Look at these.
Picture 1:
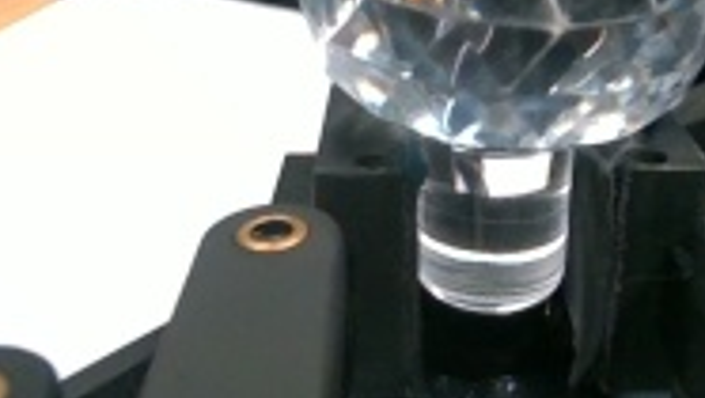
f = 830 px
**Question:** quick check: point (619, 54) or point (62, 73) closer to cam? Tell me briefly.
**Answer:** Point (619, 54), I think.

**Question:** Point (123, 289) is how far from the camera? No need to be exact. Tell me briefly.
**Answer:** 32 centimetres or so.

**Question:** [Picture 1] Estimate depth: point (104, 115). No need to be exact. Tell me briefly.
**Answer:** It's 43 centimetres away.

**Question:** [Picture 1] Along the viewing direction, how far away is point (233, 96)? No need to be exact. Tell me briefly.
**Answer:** Its depth is about 45 centimetres.

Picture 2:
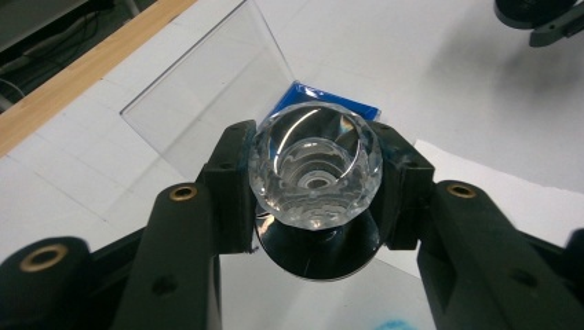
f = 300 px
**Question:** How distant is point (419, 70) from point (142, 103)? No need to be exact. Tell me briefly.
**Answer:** Estimated: 25 centimetres.

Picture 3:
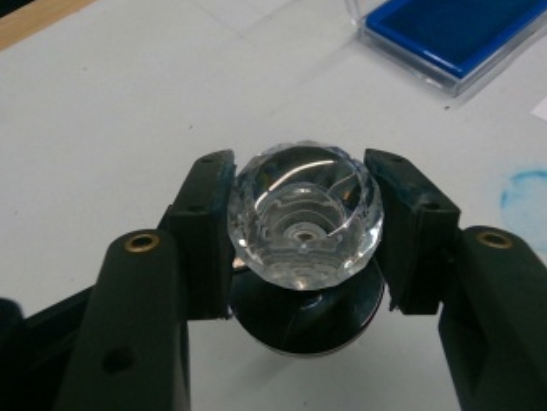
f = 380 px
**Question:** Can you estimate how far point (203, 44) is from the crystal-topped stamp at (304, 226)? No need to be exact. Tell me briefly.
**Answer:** Roughly 25 centimetres.

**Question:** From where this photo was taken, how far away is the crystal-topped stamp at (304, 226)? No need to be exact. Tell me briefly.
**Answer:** 10 centimetres from the camera.

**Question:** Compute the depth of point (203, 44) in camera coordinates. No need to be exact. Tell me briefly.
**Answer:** It's 30 centimetres away.

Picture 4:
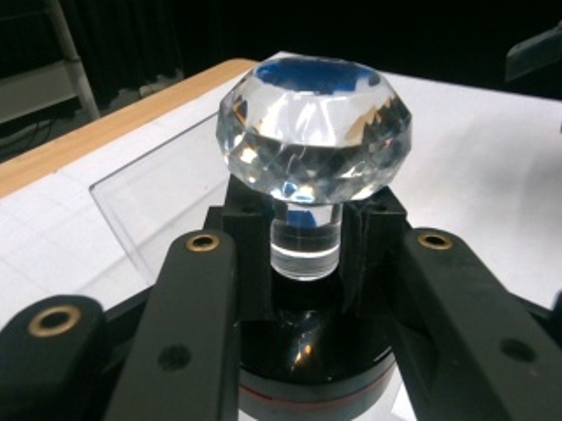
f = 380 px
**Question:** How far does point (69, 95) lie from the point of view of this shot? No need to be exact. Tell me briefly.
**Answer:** Around 165 centimetres.

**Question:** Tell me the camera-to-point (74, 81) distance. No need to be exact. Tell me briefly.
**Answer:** Maybe 163 centimetres.

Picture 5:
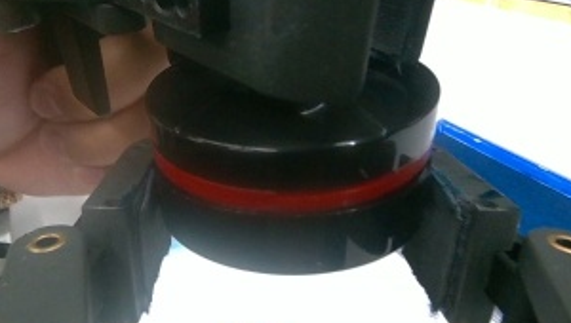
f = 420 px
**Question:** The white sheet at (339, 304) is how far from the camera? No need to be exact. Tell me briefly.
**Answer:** I'd estimate 19 centimetres.

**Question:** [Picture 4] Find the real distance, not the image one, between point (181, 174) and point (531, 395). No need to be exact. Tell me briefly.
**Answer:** About 20 centimetres apart.

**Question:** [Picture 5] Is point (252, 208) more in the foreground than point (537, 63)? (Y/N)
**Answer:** Y.

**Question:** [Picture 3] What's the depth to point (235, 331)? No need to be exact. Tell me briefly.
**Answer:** It's about 19 centimetres away.

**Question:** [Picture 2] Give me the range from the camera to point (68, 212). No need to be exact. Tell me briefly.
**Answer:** Its depth is about 25 centimetres.

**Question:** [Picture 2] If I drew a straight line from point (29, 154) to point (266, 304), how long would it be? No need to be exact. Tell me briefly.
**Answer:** approx 28 centimetres

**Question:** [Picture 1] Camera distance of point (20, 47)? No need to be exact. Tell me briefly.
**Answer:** Somewhere near 50 centimetres.

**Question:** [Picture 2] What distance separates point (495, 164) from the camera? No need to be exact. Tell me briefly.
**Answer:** It's 23 centimetres away.

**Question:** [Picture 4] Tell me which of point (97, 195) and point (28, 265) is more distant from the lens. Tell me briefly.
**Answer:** Farther: point (28, 265)

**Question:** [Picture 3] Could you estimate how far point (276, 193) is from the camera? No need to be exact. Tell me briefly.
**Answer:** I'd say 10 centimetres.

